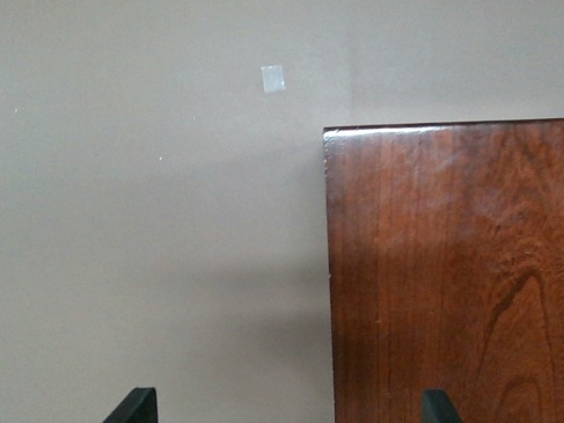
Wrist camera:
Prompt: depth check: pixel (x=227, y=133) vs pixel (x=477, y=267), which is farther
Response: Pixel (x=227, y=133).

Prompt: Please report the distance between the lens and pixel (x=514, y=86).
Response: 50.9 cm.

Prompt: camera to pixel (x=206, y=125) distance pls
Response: 54.9 cm.

